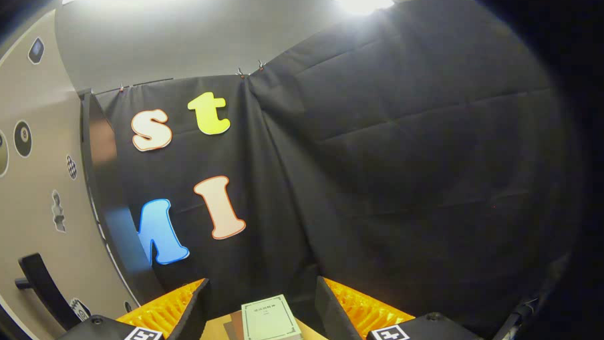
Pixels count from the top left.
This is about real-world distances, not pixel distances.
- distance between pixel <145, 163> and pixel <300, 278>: 0.91 m
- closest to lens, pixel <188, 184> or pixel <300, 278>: Pixel <188, 184>
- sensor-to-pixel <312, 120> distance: 0.88 m
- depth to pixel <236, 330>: 0.51 m
